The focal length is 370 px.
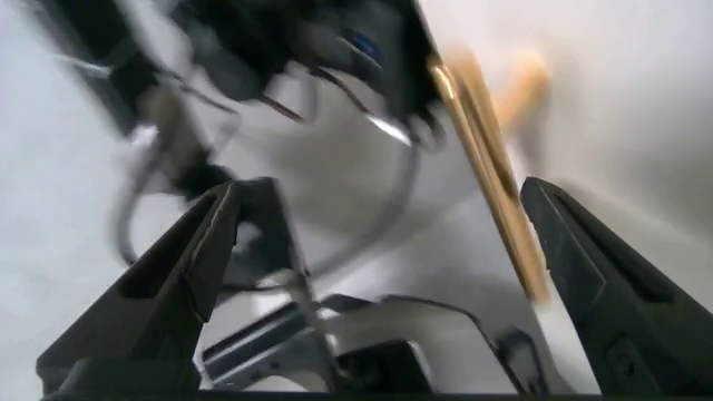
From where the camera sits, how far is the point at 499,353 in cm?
51.5

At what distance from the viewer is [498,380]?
0.48m

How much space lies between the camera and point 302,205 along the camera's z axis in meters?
0.81

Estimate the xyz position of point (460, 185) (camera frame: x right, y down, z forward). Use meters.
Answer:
(0.254, -0.034, 0.879)

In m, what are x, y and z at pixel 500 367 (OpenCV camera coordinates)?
(0.197, 0.228, 0.491)

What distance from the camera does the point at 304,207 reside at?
81.4 cm

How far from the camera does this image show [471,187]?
89.8 cm

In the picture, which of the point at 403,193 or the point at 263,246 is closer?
the point at 263,246

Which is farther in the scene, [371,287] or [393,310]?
[371,287]

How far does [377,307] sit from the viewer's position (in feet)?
2.11

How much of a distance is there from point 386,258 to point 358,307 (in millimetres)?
307

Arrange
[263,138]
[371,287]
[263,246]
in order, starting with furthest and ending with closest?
[371,287] → [263,138] → [263,246]

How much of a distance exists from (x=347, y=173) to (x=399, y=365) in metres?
0.40

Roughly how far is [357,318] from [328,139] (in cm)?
34.3

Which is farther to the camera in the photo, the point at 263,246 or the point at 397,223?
the point at 397,223

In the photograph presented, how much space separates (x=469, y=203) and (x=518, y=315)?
11.80 inches

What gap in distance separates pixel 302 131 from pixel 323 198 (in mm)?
174

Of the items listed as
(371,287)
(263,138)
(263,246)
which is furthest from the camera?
(371,287)

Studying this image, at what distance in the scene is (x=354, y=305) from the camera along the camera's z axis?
68.3 cm

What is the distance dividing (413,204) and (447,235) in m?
0.11

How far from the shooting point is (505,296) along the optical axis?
73.2 centimetres

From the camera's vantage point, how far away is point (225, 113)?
640mm

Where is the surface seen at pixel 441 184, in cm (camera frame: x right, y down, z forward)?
(20.4, -3.6, 86.5)
